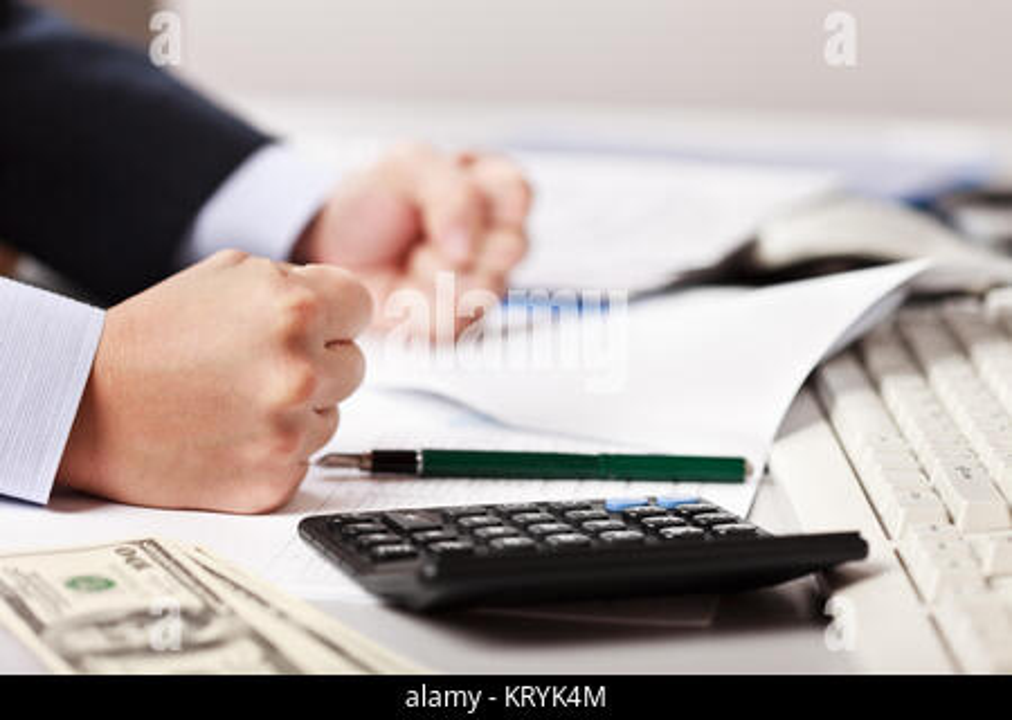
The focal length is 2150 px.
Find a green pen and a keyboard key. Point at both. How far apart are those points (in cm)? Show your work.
Green pen: pixel (540, 464), depth ≈ 74.2 cm
Keyboard key: pixel (941, 563), depth ≈ 61.8 cm
Offset across the image ≈ 11.5 cm
Depth offset = 74.2 - 61.8 = 12.4 cm
Total distance = √(offset across the image² + depth offset²) = √(11.5² + 12.4²) = 16.9 cm
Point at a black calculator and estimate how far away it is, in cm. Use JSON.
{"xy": [565, 552], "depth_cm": 60.5}
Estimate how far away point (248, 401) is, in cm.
68.9
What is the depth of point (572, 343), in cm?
85.4
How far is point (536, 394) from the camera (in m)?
0.806
